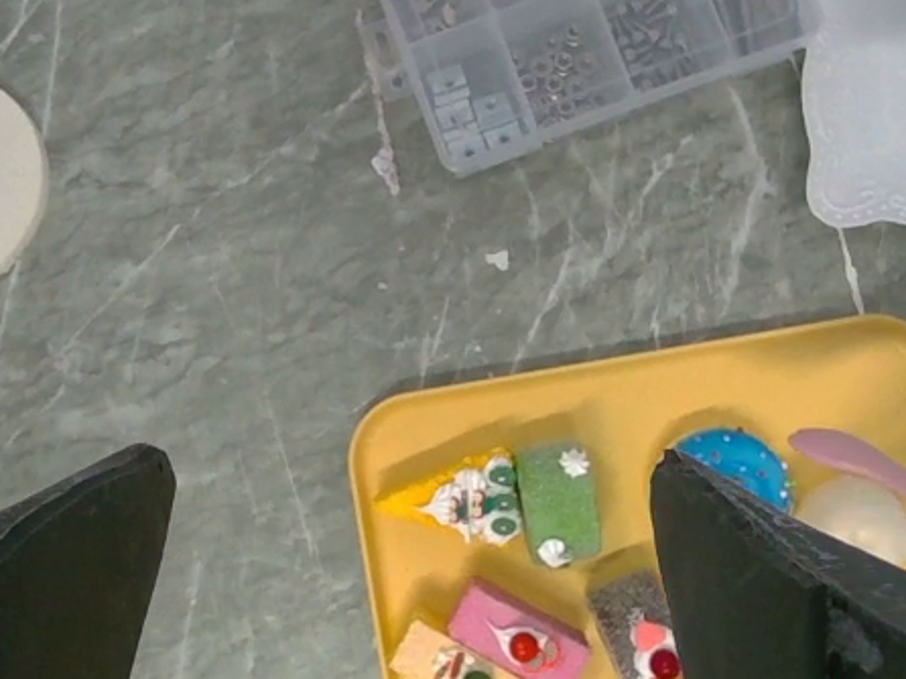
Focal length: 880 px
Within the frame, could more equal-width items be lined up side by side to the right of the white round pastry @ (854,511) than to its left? no
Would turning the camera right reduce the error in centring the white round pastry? yes
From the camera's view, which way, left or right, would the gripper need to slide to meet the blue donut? right
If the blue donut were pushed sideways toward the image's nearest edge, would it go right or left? right
